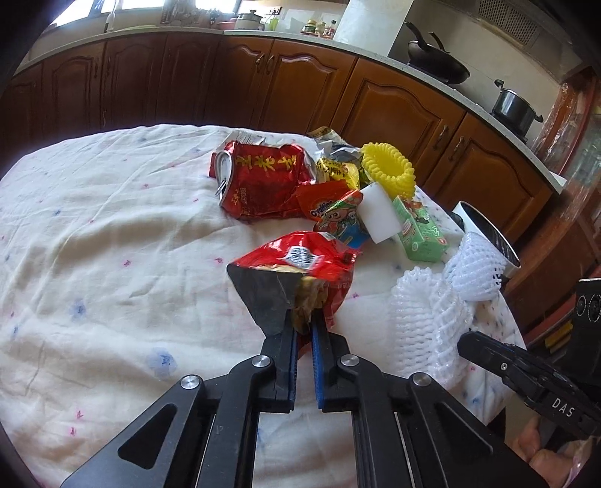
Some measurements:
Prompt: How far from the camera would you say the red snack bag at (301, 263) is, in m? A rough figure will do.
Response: 0.12m

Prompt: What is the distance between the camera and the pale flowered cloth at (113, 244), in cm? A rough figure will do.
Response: 16cm

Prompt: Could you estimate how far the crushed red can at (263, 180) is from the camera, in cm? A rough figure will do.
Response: 22cm

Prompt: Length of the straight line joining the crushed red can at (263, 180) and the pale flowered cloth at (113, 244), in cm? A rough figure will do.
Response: 16cm

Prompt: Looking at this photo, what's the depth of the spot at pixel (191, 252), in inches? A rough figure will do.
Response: 8in

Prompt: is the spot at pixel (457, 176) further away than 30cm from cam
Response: yep

